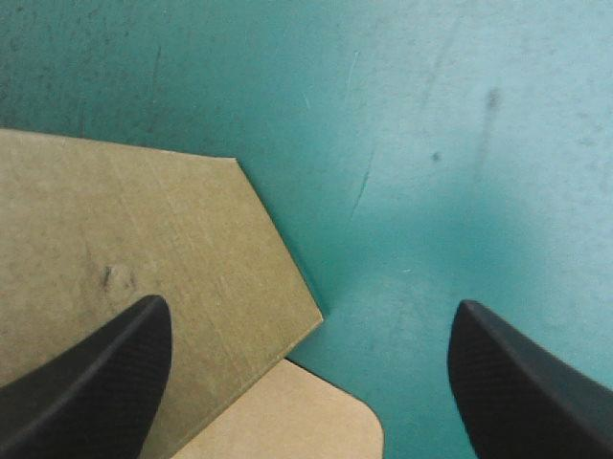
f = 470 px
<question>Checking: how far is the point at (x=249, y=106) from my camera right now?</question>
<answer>0.269 m</answer>
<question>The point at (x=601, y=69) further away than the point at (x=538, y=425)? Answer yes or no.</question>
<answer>yes</answer>
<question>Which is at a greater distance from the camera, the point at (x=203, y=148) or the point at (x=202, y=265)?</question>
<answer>the point at (x=203, y=148)</answer>
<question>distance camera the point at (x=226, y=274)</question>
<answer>0.195 m</answer>
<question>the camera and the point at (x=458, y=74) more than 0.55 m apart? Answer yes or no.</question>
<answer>no</answer>
